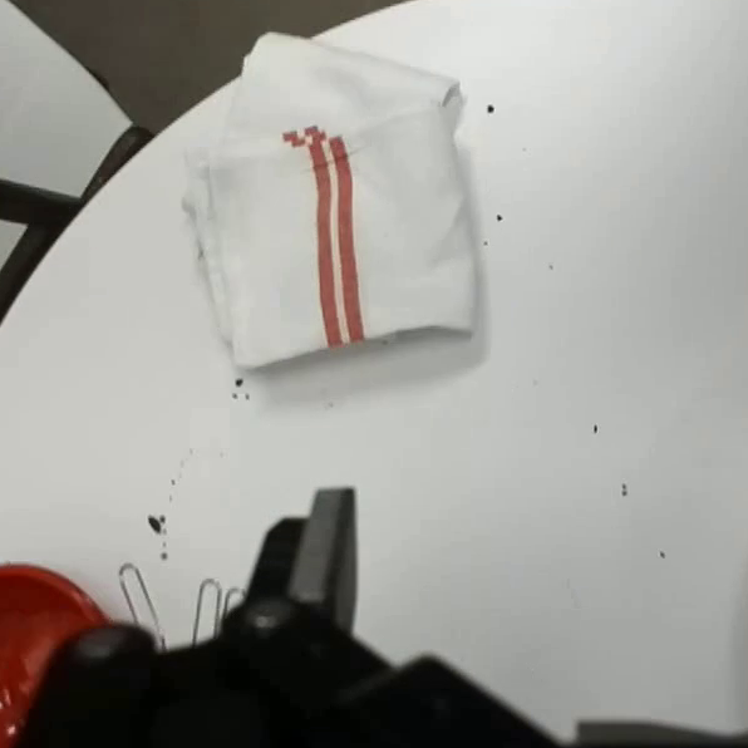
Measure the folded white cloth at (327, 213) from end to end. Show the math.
Actual size ≈ 21.9 cm
Edge pixels: (311, 40), (341, 349)
Apparent size = √((341 − 311)² + (349 − 40)²) = 310 px
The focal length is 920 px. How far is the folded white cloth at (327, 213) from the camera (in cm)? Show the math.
Distance = focal length × actual size ÷ apparent size = 920 × 21.9 ÷ 310 = 65.0 cm
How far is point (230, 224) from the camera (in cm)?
62.1
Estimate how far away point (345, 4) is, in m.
1.52
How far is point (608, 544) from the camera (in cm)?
56.7
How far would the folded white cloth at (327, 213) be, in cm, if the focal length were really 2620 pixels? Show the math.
Distance = focal length × actual size ÷ apparent size = 2620 × 21.9 ÷ 310 = 185.1 cm
